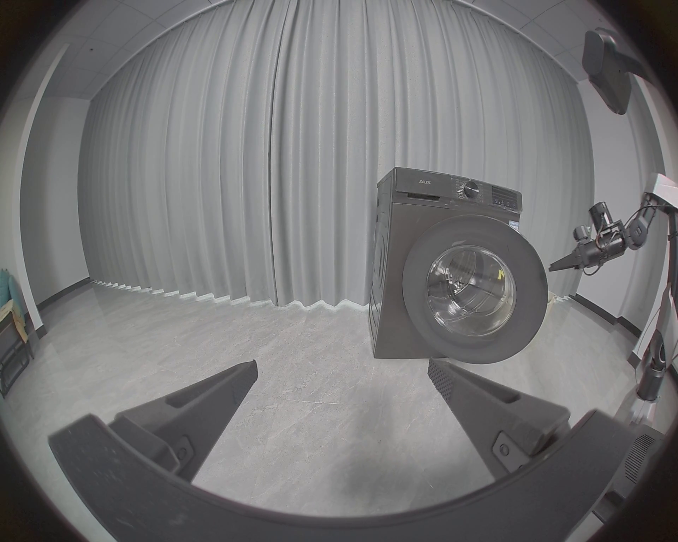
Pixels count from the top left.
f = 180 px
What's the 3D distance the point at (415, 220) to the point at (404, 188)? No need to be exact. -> About 116 mm, straight-line.
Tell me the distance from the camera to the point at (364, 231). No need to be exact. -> I'd estimate 1129 mm.
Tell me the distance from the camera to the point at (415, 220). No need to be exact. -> The camera is 609 mm from the point at (415, 220).
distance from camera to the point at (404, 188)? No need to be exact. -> It's about 567 mm away.
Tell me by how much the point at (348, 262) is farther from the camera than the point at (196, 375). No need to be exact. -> Something like 581 mm.
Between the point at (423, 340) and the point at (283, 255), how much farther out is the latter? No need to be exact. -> Estimated 432 mm.
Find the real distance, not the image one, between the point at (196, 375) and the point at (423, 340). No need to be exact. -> Looks like 1074 mm.
